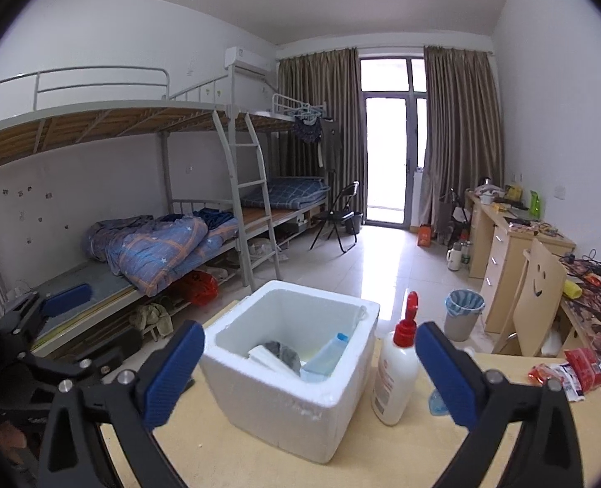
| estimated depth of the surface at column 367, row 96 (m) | 3.1 |
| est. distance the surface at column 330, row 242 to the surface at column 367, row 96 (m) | 2.2 |
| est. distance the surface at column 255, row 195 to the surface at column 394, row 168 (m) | 2.0 |
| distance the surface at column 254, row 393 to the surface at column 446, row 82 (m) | 3.7 |
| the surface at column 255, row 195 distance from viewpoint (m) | 3.2 |
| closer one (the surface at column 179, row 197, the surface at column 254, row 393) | surface at column 254, row 393 |
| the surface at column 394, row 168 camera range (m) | 3.4 |
